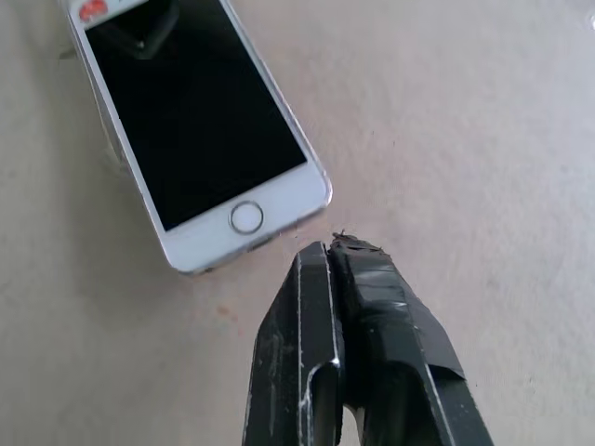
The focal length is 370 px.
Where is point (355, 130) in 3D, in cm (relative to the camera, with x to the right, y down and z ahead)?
(2.4, -3.5, 14.0)

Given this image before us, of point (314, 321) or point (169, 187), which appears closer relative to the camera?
point (314, 321)

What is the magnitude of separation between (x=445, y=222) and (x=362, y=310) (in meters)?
0.082

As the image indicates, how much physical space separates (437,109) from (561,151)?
0.165ft

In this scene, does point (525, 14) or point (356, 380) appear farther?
point (525, 14)

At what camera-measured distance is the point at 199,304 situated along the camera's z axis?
0.123 meters

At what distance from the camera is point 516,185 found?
137 mm

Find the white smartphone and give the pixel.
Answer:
(191, 122)

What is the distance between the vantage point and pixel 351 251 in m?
0.081

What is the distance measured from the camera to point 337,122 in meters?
0.141

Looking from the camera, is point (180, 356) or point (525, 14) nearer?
point (180, 356)

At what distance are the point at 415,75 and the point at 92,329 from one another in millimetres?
153

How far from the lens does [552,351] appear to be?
0.122 meters

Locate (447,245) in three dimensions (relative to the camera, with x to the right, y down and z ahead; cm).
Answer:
(5.5, 0.8, 13.0)

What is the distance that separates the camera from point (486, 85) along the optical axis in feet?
0.479

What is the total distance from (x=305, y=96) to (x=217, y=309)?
0.087m

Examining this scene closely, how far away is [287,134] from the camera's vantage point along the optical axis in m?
0.124

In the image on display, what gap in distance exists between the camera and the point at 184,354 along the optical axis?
4.71 inches
